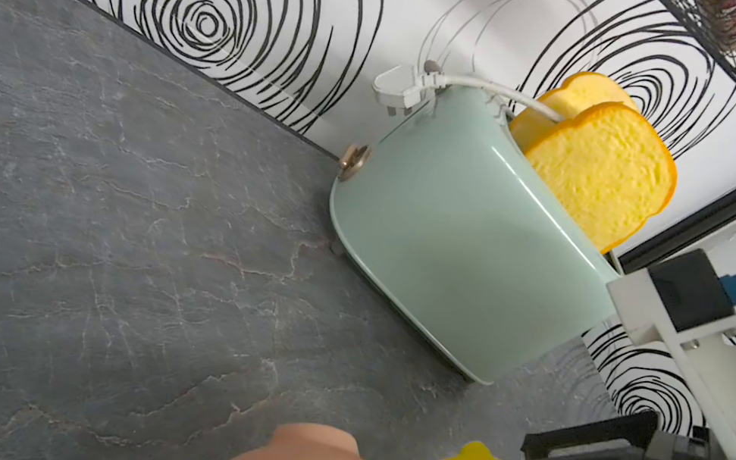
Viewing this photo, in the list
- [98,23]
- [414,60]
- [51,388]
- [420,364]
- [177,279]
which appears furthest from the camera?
[414,60]

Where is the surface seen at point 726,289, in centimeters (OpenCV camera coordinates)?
(15.3, 2.3, 22.2)

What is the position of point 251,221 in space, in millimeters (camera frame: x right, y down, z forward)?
(-87, -6, 377)

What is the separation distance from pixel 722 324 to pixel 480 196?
17.9cm

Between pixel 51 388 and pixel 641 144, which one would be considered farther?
pixel 641 144

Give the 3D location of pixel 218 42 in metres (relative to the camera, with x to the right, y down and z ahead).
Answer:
(-0.138, -0.161, 0.459)

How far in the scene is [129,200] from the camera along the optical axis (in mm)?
301

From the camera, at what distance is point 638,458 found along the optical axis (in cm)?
21.1

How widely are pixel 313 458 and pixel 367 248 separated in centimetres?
23.7

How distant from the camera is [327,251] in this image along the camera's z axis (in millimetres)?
431

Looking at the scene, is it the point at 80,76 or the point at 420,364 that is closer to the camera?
the point at 80,76

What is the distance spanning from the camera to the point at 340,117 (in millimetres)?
554

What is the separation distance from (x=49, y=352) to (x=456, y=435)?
31.7cm

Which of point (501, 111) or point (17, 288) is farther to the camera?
point (501, 111)

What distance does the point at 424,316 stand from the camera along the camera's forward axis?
43.2 centimetres

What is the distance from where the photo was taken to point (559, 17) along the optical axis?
1.714 feet

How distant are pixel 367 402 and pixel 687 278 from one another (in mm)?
218

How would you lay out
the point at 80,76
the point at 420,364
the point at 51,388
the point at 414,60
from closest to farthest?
the point at 51,388 < the point at 80,76 < the point at 420,364 < the point at 414,60

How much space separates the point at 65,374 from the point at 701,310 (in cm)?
28.1

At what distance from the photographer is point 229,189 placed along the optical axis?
37.4cm

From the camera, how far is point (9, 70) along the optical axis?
284 millimetres

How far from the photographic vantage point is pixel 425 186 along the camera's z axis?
38.3 centimetres

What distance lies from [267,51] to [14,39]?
221mm
